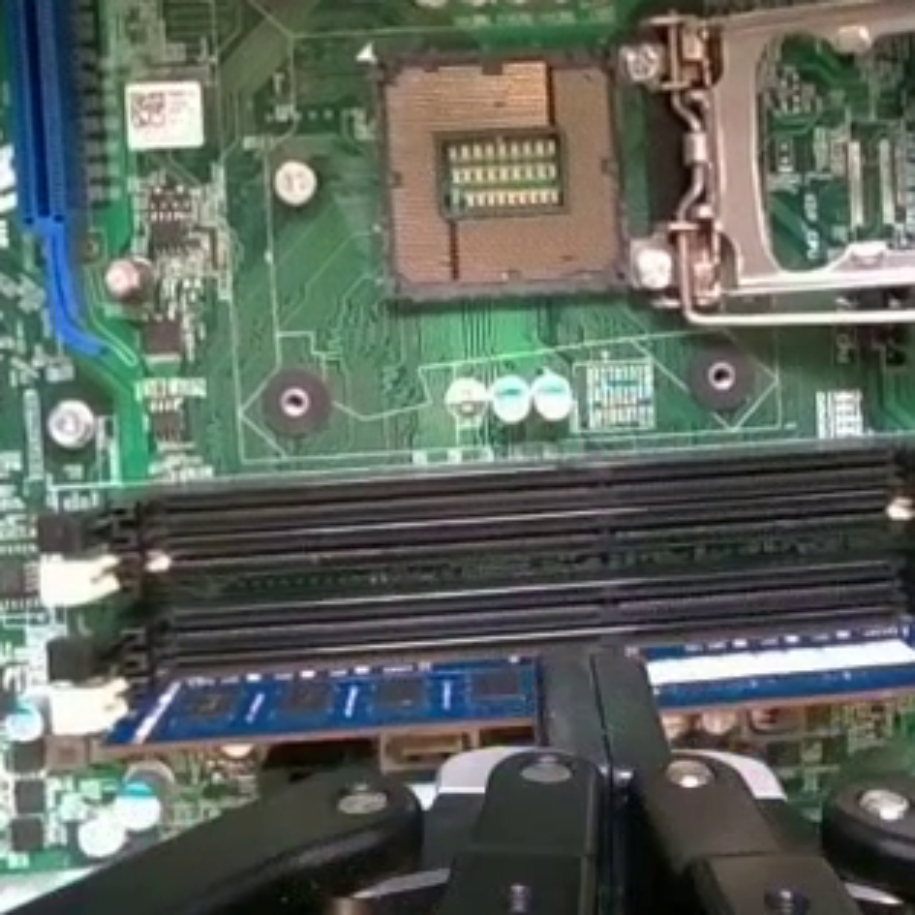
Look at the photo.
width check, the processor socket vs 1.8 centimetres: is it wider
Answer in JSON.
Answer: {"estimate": true}
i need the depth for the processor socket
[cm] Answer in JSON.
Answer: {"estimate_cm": 20.1}
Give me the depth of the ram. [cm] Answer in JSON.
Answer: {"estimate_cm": 18.4}
